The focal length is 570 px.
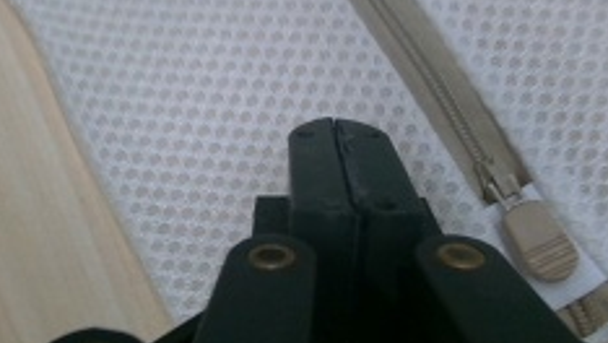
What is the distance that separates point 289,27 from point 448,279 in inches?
3.52

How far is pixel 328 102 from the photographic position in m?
0.14

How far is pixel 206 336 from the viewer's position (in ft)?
0.18

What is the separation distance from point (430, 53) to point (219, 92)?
0.169 feet

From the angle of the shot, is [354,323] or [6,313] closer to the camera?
[354,323]

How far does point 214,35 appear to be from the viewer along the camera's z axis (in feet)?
0.46

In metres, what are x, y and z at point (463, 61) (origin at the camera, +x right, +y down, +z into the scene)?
(0.038, -0.026, 0.133)

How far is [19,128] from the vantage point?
144 mm

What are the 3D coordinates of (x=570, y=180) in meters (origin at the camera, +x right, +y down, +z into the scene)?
(0.060, 0.002, 0.129)

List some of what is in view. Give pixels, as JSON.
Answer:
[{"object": "mesh", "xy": [164, 16]}]

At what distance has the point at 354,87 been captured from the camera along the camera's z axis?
5.32 inches

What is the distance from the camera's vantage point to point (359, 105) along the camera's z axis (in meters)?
0.14

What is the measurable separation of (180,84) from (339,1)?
44mm

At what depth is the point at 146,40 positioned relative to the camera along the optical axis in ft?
0.47

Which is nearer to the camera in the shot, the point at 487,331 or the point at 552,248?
the point at 487,331

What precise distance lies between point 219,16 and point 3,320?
0.09 m

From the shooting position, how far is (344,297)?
7.5 centimetres
